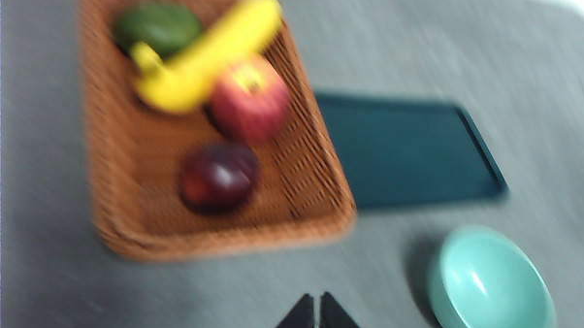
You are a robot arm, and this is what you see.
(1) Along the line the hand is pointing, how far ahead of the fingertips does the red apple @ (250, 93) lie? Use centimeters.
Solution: about 27.9 centimeters
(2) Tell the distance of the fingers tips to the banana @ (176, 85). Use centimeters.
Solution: about 29.5 centimeters
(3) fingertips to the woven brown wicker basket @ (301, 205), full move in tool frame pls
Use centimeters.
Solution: left 1.6 centimeters, then down 7.5 centimeters, then forward 27.3 centimeters
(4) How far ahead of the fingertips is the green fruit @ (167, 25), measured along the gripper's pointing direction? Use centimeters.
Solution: about 32.3 centimeters
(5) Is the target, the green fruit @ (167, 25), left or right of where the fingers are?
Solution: left
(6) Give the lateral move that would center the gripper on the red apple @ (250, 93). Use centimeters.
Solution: left 5.8 centimeters
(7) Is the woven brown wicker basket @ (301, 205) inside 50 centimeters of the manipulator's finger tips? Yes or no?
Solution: yes
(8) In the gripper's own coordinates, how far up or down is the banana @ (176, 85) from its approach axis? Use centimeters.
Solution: up 3.2 centimeters
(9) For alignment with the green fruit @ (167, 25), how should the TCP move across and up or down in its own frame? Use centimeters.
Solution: left 13.6 centimeters, then up 7.9 centimeters
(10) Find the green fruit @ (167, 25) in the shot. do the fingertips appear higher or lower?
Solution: lower
